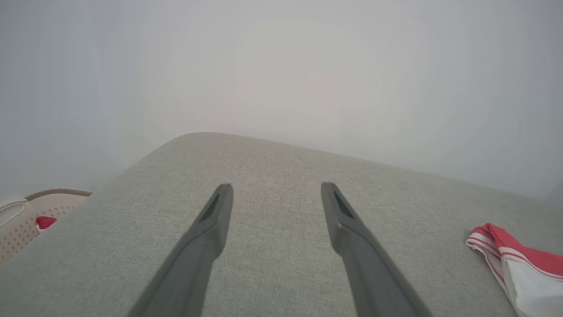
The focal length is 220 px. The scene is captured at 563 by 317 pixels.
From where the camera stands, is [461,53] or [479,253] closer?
[479,253]

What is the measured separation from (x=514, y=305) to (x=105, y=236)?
0.405m

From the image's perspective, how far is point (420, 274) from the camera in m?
0.215

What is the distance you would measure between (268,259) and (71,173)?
736 millimetres

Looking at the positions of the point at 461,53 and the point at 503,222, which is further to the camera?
the point at 461,53

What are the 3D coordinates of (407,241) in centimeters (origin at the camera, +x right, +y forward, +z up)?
(13.7, 24.4, -9.1)

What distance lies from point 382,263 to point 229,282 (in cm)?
17.4

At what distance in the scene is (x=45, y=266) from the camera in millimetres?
197

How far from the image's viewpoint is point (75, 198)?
0.613 m

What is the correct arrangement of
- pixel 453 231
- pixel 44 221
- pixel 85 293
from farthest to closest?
pixel 44 221, pixel 453 231, pixel 85 293

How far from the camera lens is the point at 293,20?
0.464 metres

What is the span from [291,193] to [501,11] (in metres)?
0.539

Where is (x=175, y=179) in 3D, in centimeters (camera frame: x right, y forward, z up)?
(-15.0, 31.4, -2.9)

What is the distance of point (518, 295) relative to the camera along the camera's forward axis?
201 millimetres

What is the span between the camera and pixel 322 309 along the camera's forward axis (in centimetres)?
18.7

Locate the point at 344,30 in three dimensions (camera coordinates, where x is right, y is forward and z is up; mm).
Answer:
(133, 461, 271)

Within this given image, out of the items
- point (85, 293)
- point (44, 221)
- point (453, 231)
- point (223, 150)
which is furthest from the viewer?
point (44, 221)

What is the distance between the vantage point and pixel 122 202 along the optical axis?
0.897ft

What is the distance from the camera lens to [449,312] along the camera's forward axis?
0.190 m

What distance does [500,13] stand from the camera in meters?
0.402

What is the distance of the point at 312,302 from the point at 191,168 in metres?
0.242

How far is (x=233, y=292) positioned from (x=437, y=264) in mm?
202

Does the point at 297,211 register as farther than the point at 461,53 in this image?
No
